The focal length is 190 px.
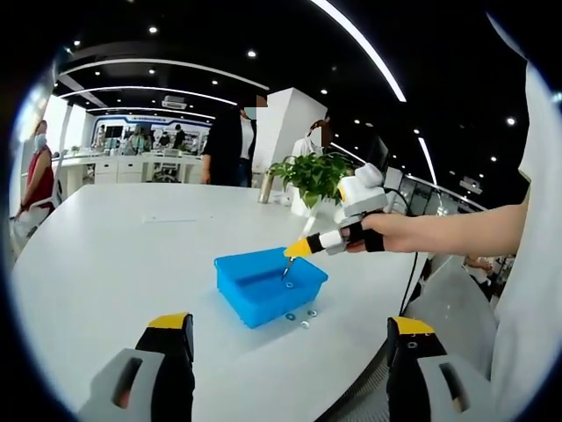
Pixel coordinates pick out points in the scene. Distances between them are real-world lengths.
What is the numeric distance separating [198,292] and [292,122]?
3.443m

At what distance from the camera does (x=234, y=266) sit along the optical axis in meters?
0.309

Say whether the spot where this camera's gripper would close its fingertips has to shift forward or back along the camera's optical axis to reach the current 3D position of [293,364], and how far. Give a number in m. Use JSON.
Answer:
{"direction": "forward", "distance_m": 0.077}

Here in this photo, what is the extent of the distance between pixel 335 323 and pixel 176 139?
5769mm

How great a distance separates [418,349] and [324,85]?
12.062 ft

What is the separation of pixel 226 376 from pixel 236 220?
52.5 centimetres

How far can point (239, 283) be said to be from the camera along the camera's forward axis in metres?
0.317

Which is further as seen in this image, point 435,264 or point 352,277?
point 435,264

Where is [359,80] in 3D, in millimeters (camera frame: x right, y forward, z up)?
(1043, 2072, 2321)

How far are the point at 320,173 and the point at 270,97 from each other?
3456mm

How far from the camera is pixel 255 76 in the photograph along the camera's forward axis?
266.0cm

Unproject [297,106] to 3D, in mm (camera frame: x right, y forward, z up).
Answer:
(79, 2912, 2266)

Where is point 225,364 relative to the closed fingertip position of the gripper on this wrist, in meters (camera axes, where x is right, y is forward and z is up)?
(-0.084, 0.051, -0.104)

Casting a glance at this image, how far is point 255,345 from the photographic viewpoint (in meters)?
0.209

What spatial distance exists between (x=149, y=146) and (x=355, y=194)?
567.4 cm

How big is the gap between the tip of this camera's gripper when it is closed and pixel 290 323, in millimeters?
175

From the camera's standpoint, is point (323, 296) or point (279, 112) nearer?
point (323, 296)

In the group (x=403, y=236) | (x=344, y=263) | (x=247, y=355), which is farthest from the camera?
(x=344, y=263)

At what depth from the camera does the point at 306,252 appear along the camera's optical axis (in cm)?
28.5

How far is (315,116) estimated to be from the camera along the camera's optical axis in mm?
3227

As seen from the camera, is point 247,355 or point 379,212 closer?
point 247,355

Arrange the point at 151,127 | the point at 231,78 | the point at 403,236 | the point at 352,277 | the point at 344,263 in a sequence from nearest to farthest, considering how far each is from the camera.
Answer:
the point at 403,236 < the point at 352,277 < the point at 344,263 < the point at 231,78 < the point at 151,127

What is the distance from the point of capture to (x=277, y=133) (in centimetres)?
301.0

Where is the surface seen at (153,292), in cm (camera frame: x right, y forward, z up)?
(-22.6, 22.3, -10.3)

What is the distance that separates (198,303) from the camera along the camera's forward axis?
0.802 ft

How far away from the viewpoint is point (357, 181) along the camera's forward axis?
0.902 feet

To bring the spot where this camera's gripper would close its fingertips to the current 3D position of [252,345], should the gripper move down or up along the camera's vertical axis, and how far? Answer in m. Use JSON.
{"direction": "down", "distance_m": 0.097}
